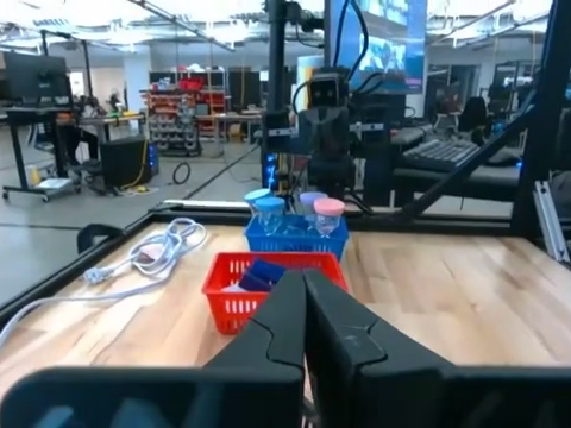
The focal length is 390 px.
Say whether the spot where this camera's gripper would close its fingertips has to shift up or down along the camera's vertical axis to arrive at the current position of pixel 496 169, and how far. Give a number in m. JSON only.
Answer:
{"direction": "up", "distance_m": 0.134}

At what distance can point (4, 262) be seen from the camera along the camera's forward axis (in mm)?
2464

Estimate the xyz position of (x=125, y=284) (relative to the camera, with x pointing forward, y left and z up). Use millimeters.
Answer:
(518, 221, -97)

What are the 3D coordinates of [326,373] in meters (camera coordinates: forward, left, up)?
(0.077, -0.008, -0.032)

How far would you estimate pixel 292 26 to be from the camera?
3.853 feet

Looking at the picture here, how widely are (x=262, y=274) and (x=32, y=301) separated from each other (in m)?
0.28

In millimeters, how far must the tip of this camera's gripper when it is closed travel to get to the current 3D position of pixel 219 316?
314

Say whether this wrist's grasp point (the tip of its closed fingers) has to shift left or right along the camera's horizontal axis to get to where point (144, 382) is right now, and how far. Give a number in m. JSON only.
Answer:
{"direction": "left", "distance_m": 0.017}

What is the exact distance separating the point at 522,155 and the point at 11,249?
123.75 inches

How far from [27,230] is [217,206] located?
2.93 m

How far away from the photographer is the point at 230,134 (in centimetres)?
530.8

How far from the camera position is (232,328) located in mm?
408

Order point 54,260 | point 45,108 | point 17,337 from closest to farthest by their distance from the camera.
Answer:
point 17,337 < point 54,260 < point 45,108

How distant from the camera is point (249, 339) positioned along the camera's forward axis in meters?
0.07

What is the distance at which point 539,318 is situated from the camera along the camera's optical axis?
459 millimetres

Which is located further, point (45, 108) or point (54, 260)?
point (45, 108)

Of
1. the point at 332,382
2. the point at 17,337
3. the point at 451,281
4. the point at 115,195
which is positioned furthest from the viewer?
the point at 115,195

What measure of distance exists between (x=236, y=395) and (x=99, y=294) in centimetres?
52.2

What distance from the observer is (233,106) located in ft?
16.46

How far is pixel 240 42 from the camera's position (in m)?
4.85

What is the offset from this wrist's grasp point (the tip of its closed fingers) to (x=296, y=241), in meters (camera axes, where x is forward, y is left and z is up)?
(0.443, -0.010, -0.020)

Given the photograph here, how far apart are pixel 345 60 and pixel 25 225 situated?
3.21 m

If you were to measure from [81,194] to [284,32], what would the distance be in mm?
3636

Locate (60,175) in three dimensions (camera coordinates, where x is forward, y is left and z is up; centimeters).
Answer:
(401.5, 242.9, 41.7)

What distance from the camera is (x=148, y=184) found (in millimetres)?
4298

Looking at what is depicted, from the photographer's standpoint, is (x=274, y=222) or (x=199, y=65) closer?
(x=274, y=222)
